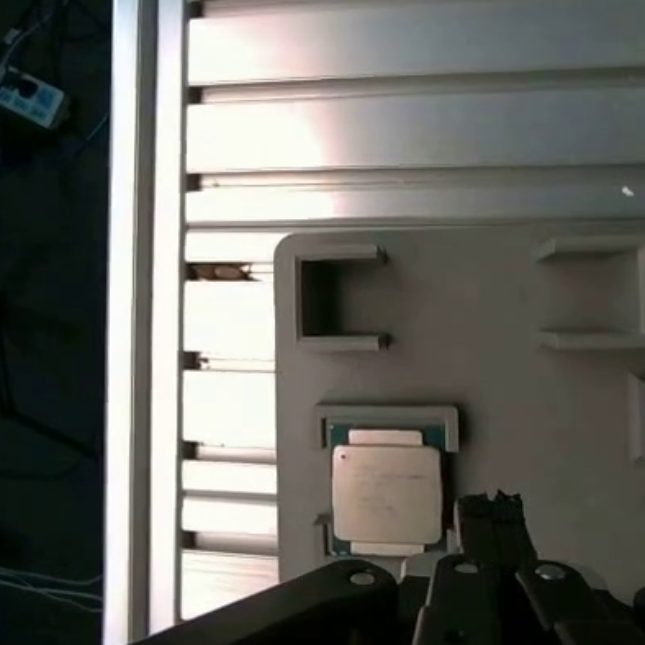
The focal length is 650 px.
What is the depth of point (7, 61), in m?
1.198
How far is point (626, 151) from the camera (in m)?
0.242
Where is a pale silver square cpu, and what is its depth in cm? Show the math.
Position in the image: (383, 485)
Edge pixels: (333, 495), (441, 495)
Apparent span = 441 − 333 = 108 px
Actual span ≈ 4.1 cm
Depth = focal length × actual span / apparent span = 650 × 4.1 / 108 = 24.7 cm
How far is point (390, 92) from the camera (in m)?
0.263
